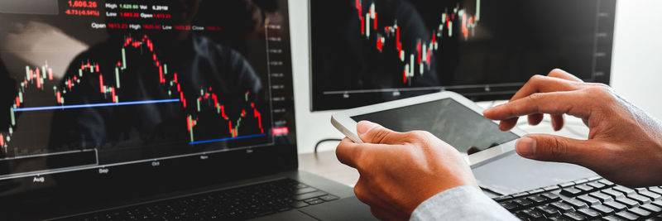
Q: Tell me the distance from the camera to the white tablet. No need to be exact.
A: 481 millimeters
